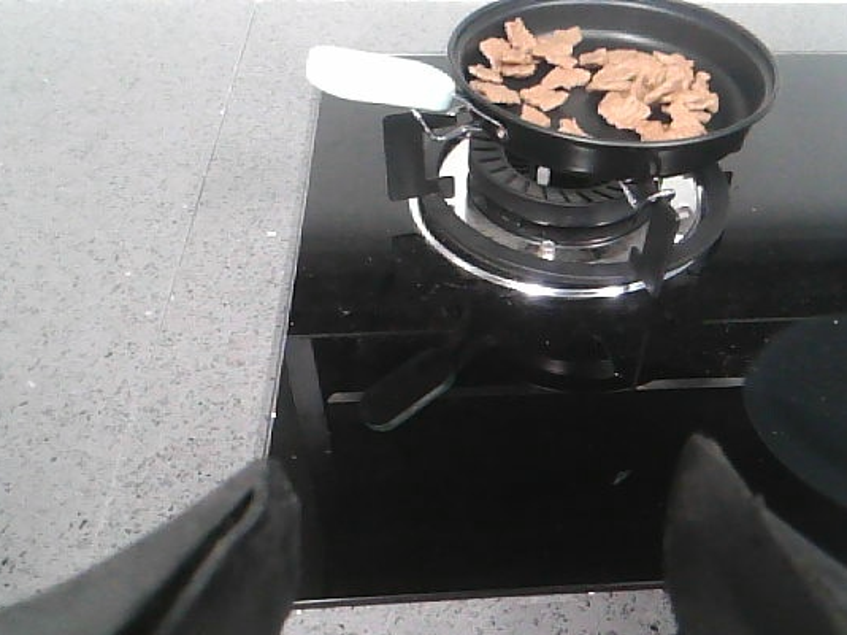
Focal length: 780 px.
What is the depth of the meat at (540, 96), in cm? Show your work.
True size ≈ 2.2 cm
Edges: (520, 92), (562, 102)
Size in the image = √((562 − 520)² + (102 − 92)²) = 43 px
Depth = focal length × true size / size in the image = 780 × 2.2 / 43 = 39.9 cm
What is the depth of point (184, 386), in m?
0.351
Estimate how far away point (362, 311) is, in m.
0.384
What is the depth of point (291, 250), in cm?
41.8
